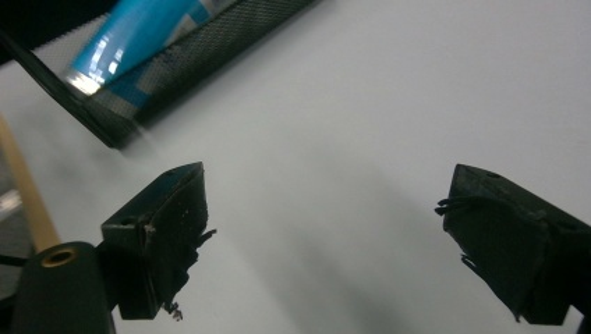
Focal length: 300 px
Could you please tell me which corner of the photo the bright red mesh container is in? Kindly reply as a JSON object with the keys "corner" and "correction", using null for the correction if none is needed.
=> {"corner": "top left", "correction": "The mesh container is black, not bright red."}
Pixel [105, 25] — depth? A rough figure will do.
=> About 10 in.
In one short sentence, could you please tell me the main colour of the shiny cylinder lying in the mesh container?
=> The cylinder is mainly blue.
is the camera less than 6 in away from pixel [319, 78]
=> Nope.
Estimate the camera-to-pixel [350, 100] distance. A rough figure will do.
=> About 10 in.
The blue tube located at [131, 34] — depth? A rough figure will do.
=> About 10 in.
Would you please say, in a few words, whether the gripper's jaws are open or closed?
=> Open, holding nothing
